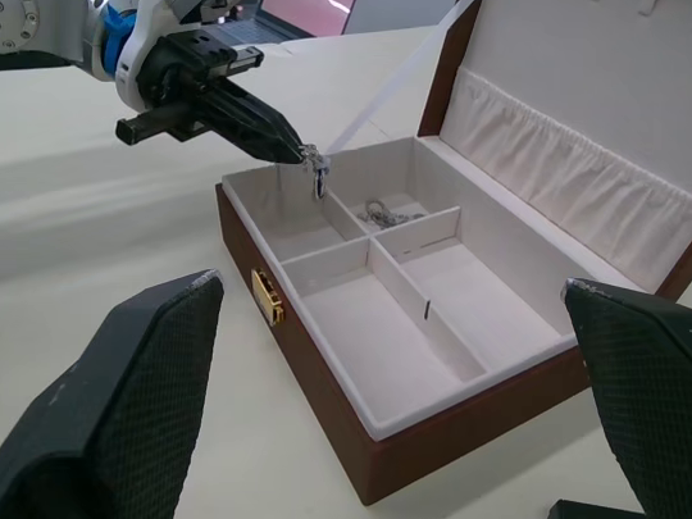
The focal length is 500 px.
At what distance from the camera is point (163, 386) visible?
2.84 inches

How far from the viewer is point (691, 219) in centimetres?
26.7

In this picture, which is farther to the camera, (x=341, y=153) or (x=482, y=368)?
(x=341, y=153)

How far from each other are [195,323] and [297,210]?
0.295m

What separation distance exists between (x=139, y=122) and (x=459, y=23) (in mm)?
239

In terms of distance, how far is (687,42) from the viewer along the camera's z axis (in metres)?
0.256

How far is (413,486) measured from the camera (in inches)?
9.55

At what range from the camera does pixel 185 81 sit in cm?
29.7

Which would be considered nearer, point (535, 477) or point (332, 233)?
point (535, 477)

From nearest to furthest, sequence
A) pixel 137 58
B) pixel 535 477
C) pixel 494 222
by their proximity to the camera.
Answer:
pixel 535 477 → pixel 137 58 → pixel 494 222

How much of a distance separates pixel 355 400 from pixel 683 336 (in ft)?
0.514

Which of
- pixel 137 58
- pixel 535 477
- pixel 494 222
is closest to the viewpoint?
pixel 535 477

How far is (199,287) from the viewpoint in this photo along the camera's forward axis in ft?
0.289

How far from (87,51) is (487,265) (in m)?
0.301

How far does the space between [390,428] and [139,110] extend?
0.249 m

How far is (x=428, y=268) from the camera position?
0.354 m

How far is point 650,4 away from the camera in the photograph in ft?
0.882

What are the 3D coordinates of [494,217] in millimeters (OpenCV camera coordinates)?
(104, -29, 351)

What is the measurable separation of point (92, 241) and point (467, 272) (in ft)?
0.896

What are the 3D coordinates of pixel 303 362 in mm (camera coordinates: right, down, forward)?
(-23, 54, 263)

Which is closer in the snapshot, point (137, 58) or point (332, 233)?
point (137, 58)

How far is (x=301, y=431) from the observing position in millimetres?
262

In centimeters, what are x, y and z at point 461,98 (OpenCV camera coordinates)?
(9.1, -12.6, 38.9)
